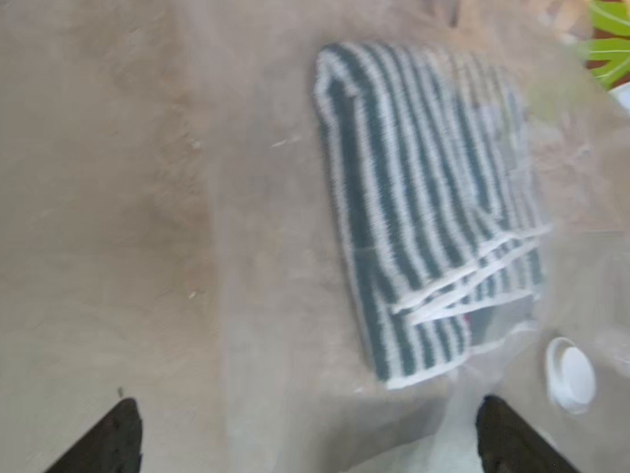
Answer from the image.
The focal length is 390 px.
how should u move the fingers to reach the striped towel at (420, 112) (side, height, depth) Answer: 6.8 centimeters to the right, 2.3 centimeters up and 18.4 centimeters forward.
